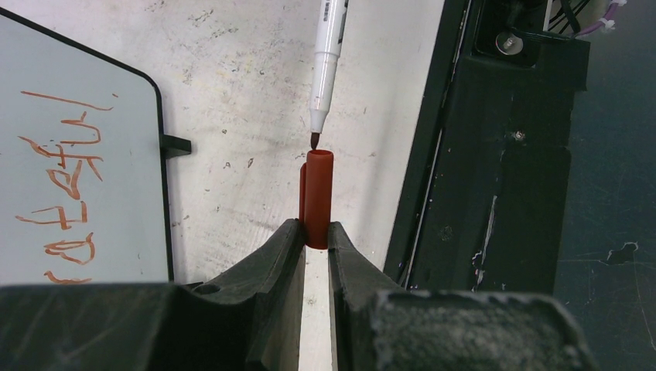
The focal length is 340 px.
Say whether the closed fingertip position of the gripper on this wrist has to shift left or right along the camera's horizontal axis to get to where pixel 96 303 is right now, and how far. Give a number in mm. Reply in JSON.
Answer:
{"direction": "left", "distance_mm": 18}

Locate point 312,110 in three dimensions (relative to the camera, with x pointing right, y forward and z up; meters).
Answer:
(-0.005, 0.127, 0.030)

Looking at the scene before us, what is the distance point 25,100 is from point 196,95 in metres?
0.152

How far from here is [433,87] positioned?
1.188 ft

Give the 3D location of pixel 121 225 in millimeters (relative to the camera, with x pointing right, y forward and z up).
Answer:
(-166, 270, -29)

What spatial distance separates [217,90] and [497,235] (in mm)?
326

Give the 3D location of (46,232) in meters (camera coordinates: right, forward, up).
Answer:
(-0.189, 0.223, -0.029)

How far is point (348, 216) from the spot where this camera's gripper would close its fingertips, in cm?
18.6

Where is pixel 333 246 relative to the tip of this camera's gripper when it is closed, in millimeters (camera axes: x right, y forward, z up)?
(8, -42, -1)

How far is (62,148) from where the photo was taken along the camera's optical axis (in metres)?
0.244

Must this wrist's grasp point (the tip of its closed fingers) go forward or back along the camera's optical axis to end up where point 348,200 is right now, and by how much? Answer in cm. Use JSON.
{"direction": "forward", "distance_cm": 18.7}

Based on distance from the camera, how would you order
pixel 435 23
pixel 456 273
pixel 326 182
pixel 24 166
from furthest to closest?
1. pixel 435 23
2. pixel 456 273
3. pixel 24 166
4. pixel 326 182

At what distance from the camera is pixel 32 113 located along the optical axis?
0.762ft

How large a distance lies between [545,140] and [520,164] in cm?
4.0

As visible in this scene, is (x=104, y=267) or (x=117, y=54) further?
(x=117, y=54)

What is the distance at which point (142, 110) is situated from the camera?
1.032 feet

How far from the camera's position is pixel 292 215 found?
1.095ft

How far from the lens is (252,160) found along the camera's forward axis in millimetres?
345

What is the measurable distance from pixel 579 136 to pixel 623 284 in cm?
15.1

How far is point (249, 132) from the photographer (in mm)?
352

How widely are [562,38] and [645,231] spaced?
8.67 inches

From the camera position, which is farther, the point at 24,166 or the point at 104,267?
the point at 104,267

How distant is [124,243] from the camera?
0.270 m

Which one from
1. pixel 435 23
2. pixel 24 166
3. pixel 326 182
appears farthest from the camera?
pixel 435 23

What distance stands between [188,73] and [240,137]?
0.316ft

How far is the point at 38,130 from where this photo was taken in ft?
0.766

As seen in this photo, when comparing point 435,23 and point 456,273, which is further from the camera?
point 435,23
